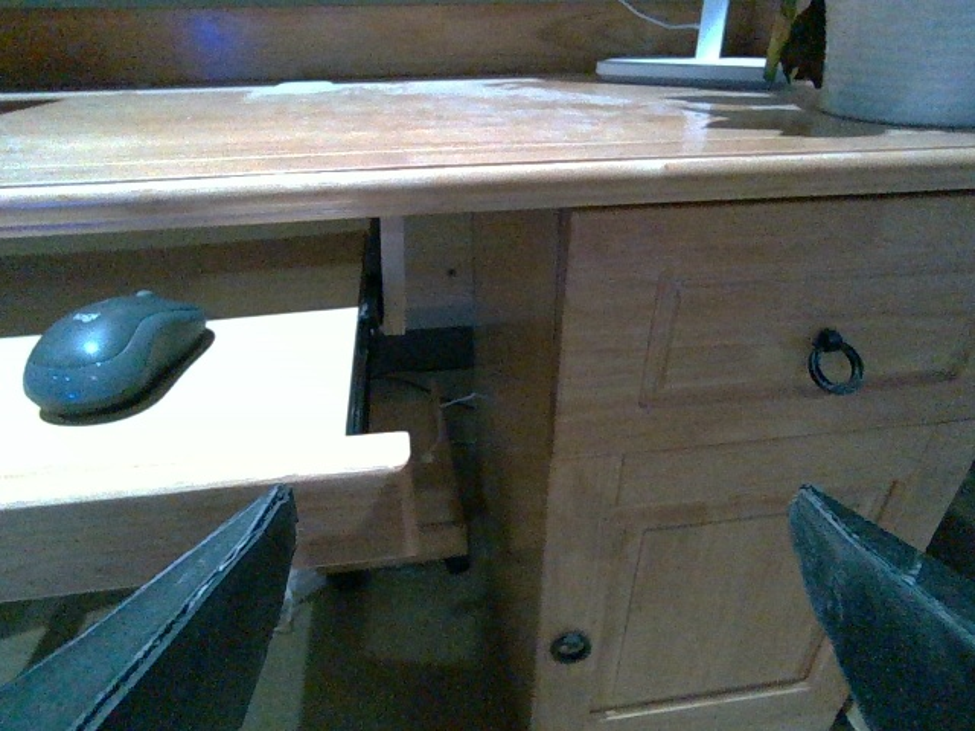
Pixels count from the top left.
How far left or right should I steer the arm to line up with the mouse? Give it in cm. Tell me briefly.
17.4 cm to the left.
From the tips of the fingers, how far forward along the approach axis is the mouse? Give it in cm. Tell me briefly.
Close to 15.5 cm.
